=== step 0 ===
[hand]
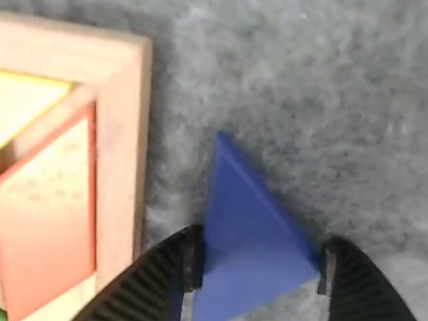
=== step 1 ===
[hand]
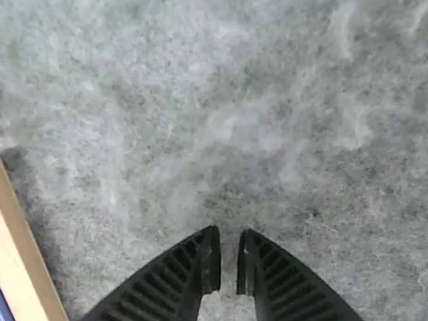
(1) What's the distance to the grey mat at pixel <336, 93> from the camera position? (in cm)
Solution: 11.4
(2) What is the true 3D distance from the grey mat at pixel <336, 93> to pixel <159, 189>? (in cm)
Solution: 5.8
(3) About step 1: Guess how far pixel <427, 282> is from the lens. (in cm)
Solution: 12.5
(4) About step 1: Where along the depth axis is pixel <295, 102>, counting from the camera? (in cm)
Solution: 11.6
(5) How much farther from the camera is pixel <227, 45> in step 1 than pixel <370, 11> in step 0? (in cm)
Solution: 2.5
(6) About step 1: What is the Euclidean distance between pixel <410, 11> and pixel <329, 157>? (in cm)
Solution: 4.3
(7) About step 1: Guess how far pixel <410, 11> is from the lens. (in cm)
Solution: 10.7
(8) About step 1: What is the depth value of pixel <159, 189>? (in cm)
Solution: 12.6
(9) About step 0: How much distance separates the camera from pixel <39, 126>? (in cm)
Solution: 10.8
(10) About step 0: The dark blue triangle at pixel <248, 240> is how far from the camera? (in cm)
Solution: 11.5
